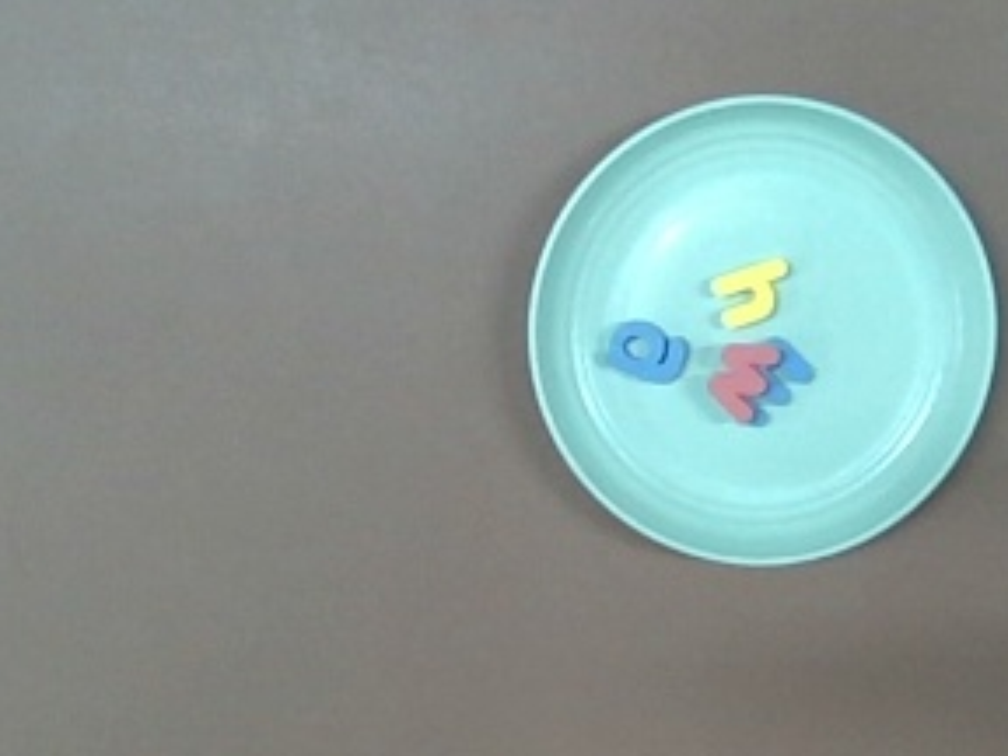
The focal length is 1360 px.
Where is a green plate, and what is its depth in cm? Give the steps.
Location: (778, 463)
Opposite edges: (597, 496), (926, 166)
Size in pixels = √((926 - 597)² + (496 - 166)²) = 466 px
Real size ≈ 19.9 cm
Depth = focal length · real size / size in pixels = 1360 · 19.9 / 466 = 58.1 cm
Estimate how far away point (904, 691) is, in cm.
63.8
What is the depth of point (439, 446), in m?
0.617
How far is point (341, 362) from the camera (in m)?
0.610
